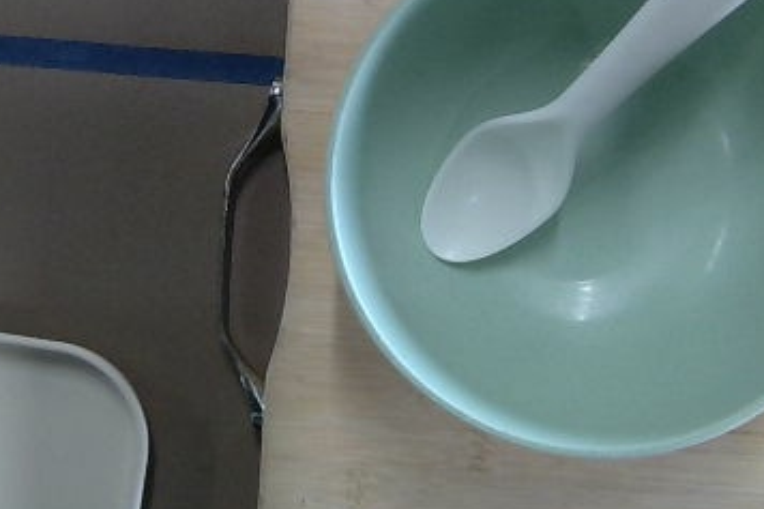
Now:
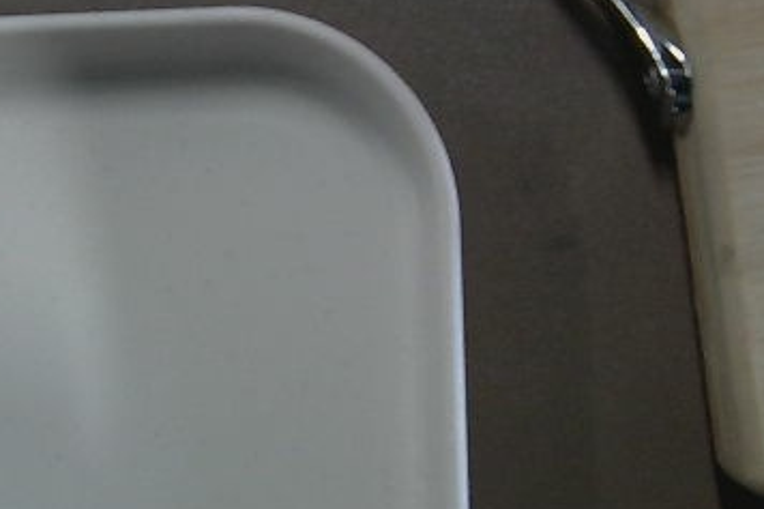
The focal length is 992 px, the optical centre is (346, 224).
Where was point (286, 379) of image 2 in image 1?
[66, 507]
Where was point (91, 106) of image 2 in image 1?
out of view
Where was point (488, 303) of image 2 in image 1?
[166, 491]
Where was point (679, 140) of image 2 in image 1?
[259, 439]
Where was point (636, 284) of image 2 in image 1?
[237, 496]
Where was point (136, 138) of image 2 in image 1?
[14, 379]
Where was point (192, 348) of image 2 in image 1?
[24, 484]
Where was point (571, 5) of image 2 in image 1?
[231, 358]
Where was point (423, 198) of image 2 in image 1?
[145, 436]
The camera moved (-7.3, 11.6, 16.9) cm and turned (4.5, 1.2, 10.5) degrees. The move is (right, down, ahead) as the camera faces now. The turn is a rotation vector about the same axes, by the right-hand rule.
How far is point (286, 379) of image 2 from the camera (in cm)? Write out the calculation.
Match in image 1: (66, 507)
Lens distortion: small
Without the rotation = (66, 507) rotated by (-4.5, -1.2, -10.5) degrees = (101, 645)
Parallax in y = 645 - 379 = 266 px
Pixels from centre = 645 - 224 = 421 px
Depth = (focal length * move down - pixels from centre * move ahead) / parallax = (992 * 11.6 - 421 * 16.9) / 266 = (11507.2 - 7114.9) / 266 = 4392.3 / 266 = 16.5 cm
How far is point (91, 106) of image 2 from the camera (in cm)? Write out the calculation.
Match in image 1: out of view, so can't triangulate
Depth by eye: about 16.9 cm
